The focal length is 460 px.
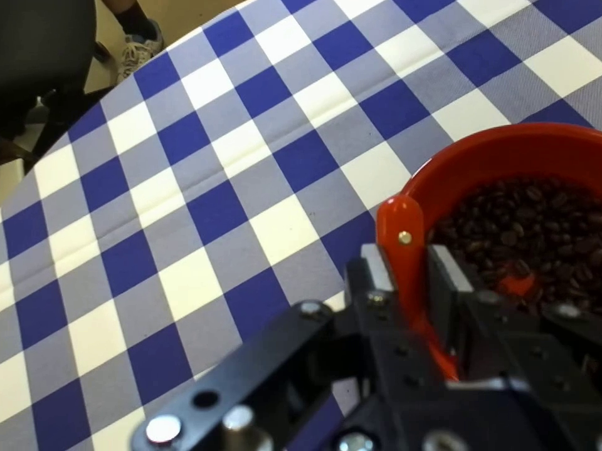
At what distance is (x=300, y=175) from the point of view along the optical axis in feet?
1.19

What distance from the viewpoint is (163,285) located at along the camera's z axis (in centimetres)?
35.9

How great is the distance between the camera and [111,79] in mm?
1460

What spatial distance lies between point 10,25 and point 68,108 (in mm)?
290

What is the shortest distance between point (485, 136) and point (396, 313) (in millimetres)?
192

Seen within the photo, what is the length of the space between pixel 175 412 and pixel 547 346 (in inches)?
3.09

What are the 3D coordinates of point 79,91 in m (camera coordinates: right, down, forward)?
(-0.591, -0.361, 1.258)

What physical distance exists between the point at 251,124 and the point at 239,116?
0.01 metres

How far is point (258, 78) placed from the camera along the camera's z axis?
1.364 ft

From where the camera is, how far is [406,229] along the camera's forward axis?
6.49 inches

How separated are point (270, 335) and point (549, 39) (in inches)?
13.90

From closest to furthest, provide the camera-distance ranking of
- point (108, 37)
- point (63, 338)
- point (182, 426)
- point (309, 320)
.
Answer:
1. point (182, 426)
2. point (309, 320)
3. point (63, 338)
4. point (108, 37)

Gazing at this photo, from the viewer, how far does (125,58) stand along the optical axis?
1.31 meters

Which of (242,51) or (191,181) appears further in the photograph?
(242,51)

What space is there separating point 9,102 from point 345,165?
951 millimetres

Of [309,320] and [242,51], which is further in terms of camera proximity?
[242,51]

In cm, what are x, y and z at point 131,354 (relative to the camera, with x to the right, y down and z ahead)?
(-12.5, 9.6, 34.5)

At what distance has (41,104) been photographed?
1.30 meters

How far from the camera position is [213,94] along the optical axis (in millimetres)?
424

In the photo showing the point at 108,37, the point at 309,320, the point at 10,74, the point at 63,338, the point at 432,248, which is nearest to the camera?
the point at 309,320

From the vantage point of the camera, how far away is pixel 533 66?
1.120 ft

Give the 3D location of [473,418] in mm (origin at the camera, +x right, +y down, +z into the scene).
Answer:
(29, 33, 77)

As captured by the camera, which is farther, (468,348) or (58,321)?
(58,321)
